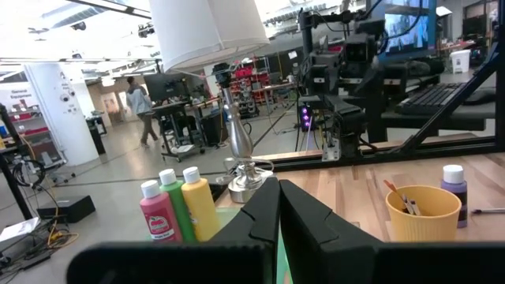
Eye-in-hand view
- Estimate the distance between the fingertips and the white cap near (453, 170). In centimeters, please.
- Around 31.7 cm.
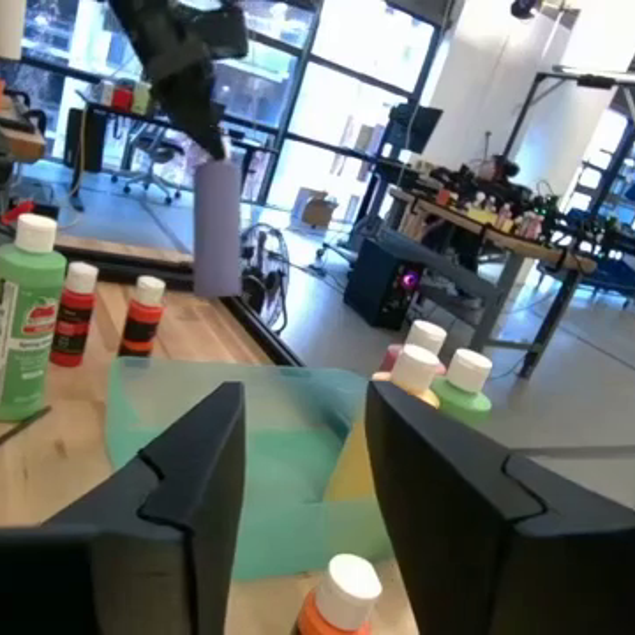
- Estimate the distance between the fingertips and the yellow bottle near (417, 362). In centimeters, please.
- Around 28.8 cm.
